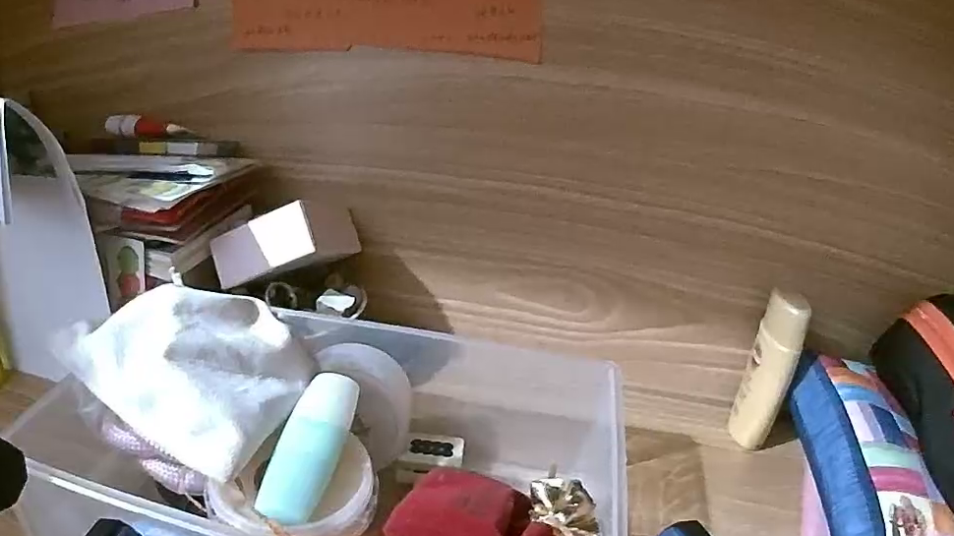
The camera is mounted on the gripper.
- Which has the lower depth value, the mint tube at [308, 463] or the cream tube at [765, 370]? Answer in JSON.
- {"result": "mint tube"}
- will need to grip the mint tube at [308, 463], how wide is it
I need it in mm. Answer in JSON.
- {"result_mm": 24}
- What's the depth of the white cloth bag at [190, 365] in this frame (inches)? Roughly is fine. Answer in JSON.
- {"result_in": 9}
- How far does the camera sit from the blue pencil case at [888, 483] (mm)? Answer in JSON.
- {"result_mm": 220}
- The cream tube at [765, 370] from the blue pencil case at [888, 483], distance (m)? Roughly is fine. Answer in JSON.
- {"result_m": 0.11}
